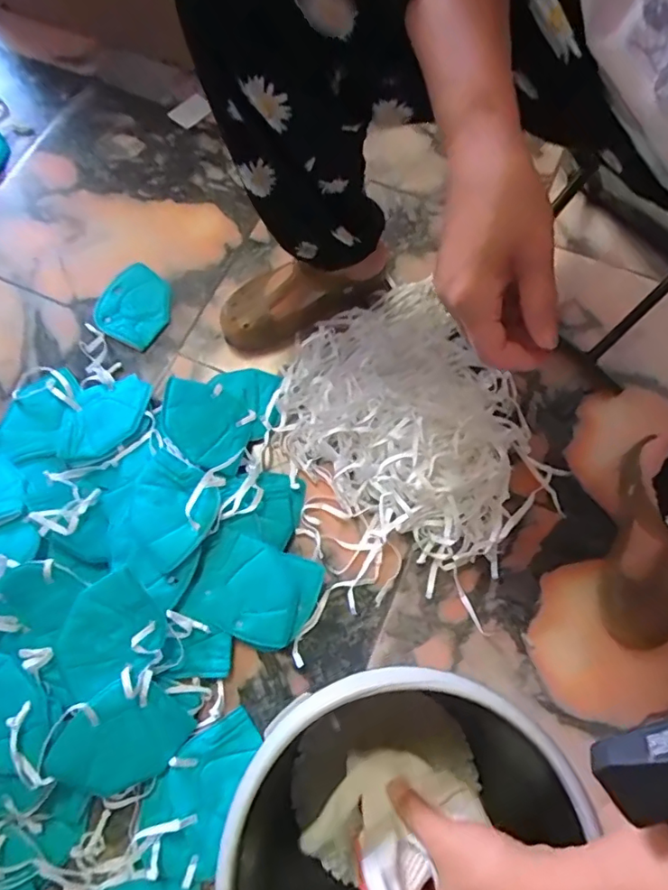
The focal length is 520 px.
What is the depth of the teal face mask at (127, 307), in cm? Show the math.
Opposite edges: (159, 275), (112, 339)
Actual size ≈ 11.0 cm
Size in the image = √((159 - 112)² + (339 - 275)²) = 79 px
Distance = focal length · actual size / size in the image = 520 · 11.0 / 79 = 72.4 cm
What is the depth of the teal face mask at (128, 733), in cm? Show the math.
Opposite edges: (156, 684), (77, 790)
Actual size ≈ 13.6 cm
Size in the image = √((156 - 77)² + (790 - 684)²) = 132 px
Distance = focal length · actual size / size in the image = 520 · 13.6 / 132 = 53.6 cm
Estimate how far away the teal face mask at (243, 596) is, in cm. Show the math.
Opposite edges: (199, 567), (312, 614)
Actual size ≈ 14.3 cm
Size in the image = √((312 - 199)² + (614 - 567)²) = 122 px
Distance = focal length · actual size / size in the image = 520 · 14.3 / 122 = 61.0 cm
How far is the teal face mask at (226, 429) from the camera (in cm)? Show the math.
Opposite edges: (157, 425), (265, 426)
Actual size ≈ 13.7 cm
Size in the image = √((265 - 157)² + (426 - 425)²) = 108 px
Distance = focal length · actual size / size in the image = 520 · 13.7 / 108 = 66.0 cm
